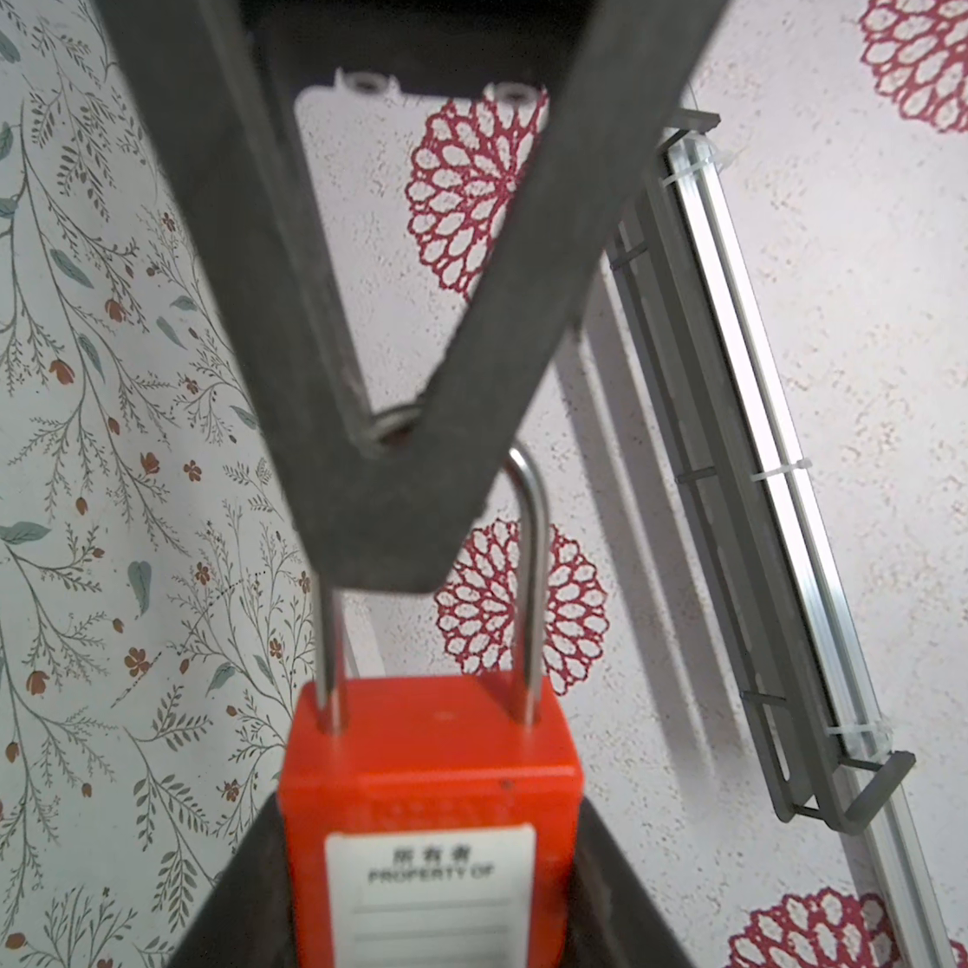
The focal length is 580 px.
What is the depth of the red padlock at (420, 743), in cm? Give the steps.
Physical size ~ 3.7 cm
Edges: (284, 760), (567, 726)
Size in the image = sqrt((567 - 284)**2 + (760 - 726)**2) = 285 px
Distance from the camera = focal length * physical size / size in the image = 580 * 3.7 / 285 = 7.5 cm
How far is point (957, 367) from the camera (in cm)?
44.5
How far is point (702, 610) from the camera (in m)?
0.52
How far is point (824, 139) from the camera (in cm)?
46.4
